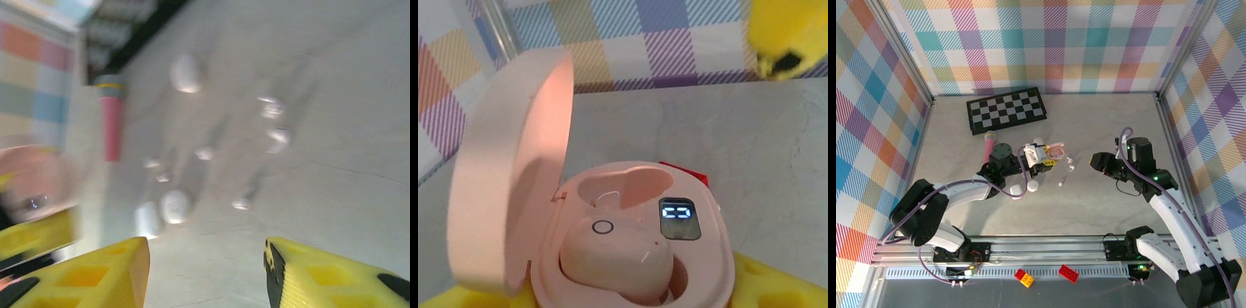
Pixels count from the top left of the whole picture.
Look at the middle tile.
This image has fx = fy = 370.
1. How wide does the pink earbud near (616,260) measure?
1.4 centimeters
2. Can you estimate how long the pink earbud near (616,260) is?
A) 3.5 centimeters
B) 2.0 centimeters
B) 2.0 centimeters
